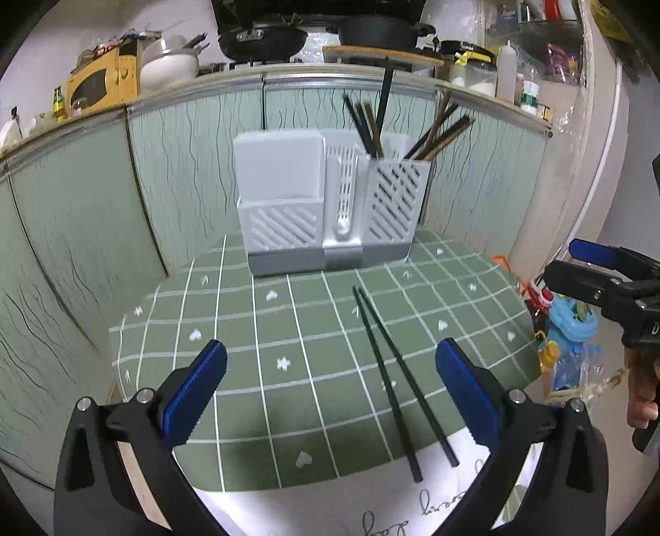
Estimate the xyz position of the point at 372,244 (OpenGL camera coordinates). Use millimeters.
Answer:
(60, 40, -348)

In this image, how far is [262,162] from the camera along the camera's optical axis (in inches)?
10.62

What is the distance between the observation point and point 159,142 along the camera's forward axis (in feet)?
1.777

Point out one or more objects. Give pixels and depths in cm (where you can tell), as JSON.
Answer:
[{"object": "white slotted utensil holder", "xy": [325, 205], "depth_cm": 30.5}, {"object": "yellow appliance", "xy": [103, 78]}, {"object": "green checked cloth", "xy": [288, 330], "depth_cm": 27.7}]

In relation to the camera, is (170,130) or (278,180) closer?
(278,180)

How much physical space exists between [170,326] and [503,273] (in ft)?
1.670

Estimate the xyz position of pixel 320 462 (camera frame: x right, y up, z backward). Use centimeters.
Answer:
(-0.8, -15.9, -17.0)

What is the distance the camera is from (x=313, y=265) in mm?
347

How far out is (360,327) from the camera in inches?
11.25

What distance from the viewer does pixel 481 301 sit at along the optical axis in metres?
0.325

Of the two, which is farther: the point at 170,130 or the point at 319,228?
the point at 170,130

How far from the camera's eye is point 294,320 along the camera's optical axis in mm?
288

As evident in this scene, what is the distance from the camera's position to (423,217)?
2.339 ft

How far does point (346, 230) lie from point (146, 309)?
29.4 cm

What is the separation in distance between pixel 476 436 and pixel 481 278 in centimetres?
36.5

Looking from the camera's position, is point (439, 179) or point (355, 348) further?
point (439, 179)

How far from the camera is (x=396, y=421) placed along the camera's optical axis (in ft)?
0.655

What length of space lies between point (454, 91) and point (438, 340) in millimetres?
620
